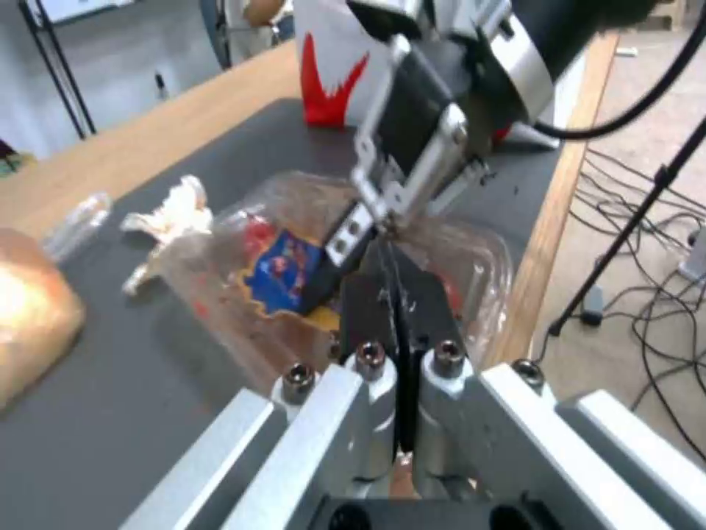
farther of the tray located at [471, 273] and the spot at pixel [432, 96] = tray located at [471, 273]
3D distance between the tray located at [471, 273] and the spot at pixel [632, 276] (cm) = 138.7
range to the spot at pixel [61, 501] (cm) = 17.2
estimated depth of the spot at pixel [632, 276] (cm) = 126.4
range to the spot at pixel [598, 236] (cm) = 143.8
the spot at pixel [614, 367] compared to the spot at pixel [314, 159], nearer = spot at pixel [314, 159]
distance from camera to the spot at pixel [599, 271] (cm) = 100.6
